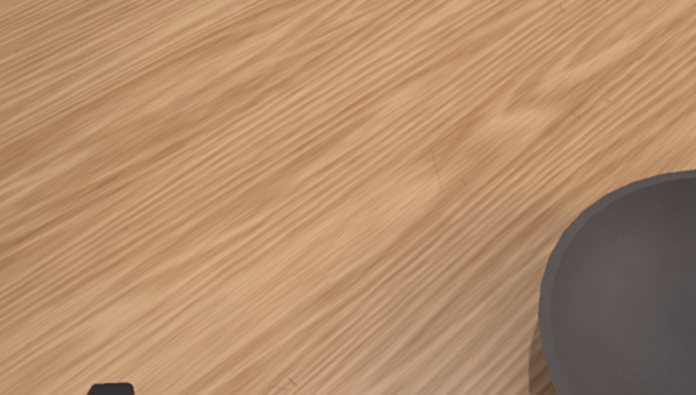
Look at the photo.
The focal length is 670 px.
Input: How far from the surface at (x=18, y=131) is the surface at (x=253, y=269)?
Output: 5 in
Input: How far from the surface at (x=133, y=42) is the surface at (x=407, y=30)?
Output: 5 in
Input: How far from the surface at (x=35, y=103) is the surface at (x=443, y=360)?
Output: 8 in
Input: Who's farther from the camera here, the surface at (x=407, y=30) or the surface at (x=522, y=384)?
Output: the surface at (x=407, y=30)
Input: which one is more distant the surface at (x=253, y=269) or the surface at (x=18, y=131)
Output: the surface at (x=18, y=131)
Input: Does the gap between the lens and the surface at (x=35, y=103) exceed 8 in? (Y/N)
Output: Y
